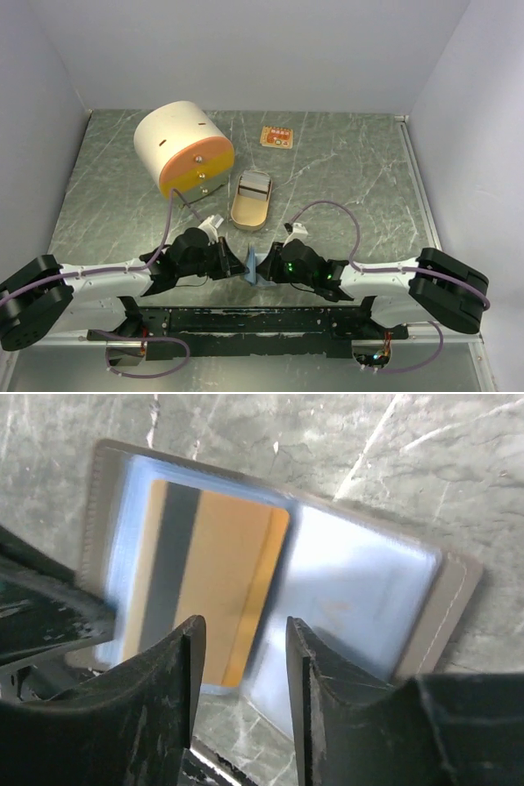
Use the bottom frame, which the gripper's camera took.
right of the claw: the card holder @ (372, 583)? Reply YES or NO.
YES
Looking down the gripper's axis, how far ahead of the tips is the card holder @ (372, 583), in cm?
0.9
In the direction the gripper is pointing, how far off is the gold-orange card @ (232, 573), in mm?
22
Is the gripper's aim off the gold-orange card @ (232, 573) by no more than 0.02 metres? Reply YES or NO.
YES
